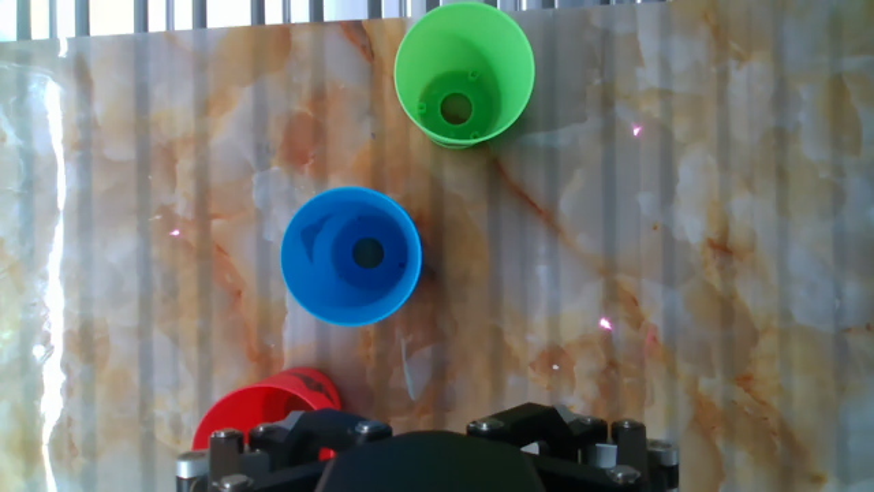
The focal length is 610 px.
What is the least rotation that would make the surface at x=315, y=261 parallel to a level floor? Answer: about 76°
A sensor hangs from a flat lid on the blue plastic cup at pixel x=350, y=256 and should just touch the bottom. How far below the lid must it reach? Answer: about 9.0 centimetres
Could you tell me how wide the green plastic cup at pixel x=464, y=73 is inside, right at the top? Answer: about 6.7 centimetres
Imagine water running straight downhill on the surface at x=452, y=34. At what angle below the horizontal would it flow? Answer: about 86°
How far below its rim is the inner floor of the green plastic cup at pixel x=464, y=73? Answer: about 9.0 centimetres
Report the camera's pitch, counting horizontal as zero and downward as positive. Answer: about 89°
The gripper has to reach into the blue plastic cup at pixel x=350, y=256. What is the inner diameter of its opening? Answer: about 6.9 centimetres
